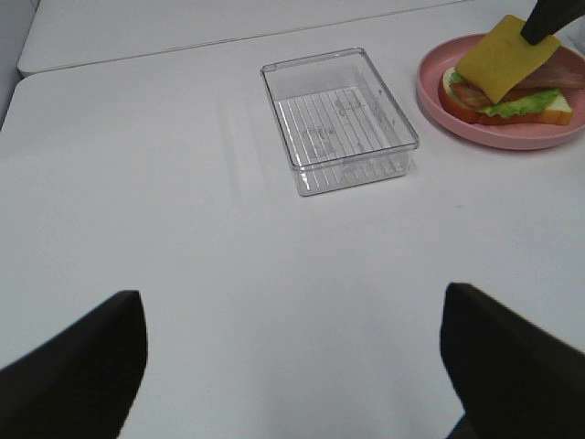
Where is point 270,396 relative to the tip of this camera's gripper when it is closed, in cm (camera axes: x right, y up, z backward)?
(-1.6, -11.8, -22.4)

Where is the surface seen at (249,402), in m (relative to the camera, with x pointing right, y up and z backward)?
(-0.032, -0.153, -0.343)

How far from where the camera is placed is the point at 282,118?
0.567 m

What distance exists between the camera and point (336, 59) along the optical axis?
57.2 centimetres

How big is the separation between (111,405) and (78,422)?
0.58 inches

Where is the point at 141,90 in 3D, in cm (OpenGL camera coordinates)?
(-20.6, 15.1, -62.5)

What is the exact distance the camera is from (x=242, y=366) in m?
0.362

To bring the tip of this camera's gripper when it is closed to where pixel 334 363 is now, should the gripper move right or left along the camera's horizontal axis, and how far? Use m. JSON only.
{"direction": "right", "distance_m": 0.034}

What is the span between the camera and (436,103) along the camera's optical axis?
0.556m

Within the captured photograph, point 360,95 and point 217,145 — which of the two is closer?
point 217,145

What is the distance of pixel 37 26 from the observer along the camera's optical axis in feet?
2.511

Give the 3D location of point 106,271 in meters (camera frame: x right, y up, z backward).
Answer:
(-0.175, -0.068, -0.430)

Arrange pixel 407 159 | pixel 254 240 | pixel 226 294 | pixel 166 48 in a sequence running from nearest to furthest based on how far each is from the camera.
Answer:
pixel 226 294 → pixel 254 240 → pixel 407 159 → pixel 166 48

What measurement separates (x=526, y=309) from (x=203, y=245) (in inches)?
11.54

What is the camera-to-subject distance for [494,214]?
1.468 ft

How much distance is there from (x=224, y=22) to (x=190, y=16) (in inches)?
2.51

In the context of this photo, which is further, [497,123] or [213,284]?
[497,123]

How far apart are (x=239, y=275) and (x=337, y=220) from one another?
112mm

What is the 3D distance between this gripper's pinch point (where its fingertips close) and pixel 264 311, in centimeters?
28.0

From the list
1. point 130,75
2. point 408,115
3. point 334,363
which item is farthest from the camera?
point 130,75

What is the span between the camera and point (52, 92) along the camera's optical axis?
632mm

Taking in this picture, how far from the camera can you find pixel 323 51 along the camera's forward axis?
663 millimetres

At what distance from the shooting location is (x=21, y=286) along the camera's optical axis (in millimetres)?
424

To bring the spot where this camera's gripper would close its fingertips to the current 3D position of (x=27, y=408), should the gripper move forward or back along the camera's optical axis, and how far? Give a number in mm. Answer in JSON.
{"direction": "back", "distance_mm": 52}

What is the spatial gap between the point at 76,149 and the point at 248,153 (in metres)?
0.211

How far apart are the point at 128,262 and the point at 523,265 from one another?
365mm

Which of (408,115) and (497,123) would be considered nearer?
(497,123)
